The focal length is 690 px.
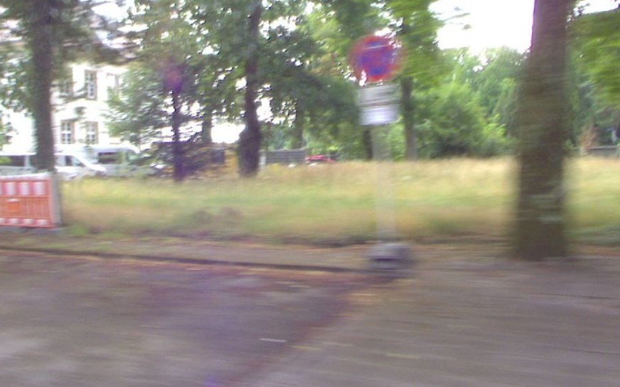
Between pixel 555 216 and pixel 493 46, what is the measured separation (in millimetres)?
6119

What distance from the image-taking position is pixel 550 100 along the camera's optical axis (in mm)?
8770

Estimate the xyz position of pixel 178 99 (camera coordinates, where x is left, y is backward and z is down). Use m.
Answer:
(6.68, -34.47, -4.60)

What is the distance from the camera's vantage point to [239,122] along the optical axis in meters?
41.2

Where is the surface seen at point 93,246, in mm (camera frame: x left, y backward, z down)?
(3630, -11201, 858)

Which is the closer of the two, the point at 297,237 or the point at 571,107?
the point at 571,107

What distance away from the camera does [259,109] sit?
35233 mm

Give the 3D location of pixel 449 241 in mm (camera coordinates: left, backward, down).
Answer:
(-2003, -10777, 691)

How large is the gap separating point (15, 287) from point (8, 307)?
4.03 ft

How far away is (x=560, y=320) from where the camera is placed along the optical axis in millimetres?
6298

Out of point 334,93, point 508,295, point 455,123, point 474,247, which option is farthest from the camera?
point 455,123

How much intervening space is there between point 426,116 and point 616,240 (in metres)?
35.1

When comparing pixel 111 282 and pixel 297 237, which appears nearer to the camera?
pixel 111 282

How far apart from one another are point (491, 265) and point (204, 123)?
28310 mm

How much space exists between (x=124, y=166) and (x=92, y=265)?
3017 centimetres

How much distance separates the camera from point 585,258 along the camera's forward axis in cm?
958

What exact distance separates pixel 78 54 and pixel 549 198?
977 centimetres

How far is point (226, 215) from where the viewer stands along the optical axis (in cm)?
1229

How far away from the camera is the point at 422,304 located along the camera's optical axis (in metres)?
6.87

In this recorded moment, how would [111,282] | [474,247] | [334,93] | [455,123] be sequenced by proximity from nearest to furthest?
[111,282]
[474,247]
[334,93]
[455,123]

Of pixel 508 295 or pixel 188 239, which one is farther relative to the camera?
pixel 188 239

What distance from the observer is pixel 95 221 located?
12774 millimetres

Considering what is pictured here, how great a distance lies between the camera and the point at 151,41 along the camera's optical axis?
1363 centimetres
